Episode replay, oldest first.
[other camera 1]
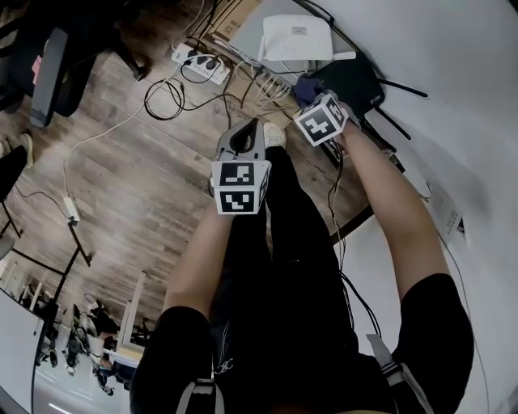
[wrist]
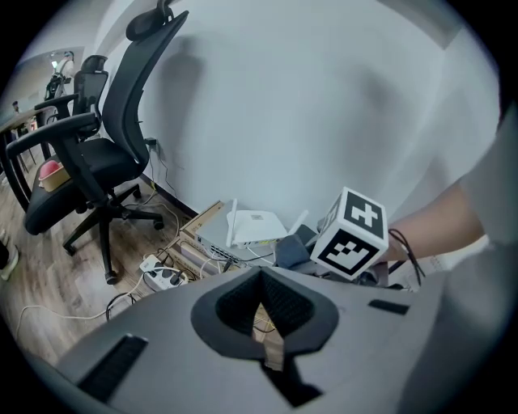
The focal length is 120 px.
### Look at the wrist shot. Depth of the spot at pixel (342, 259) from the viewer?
That's 114 millimeters.

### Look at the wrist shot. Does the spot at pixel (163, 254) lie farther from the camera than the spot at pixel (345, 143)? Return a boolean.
true

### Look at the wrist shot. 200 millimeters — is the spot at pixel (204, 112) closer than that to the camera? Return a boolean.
false

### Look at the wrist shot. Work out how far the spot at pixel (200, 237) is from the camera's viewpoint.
Depth: 309 millimeters.

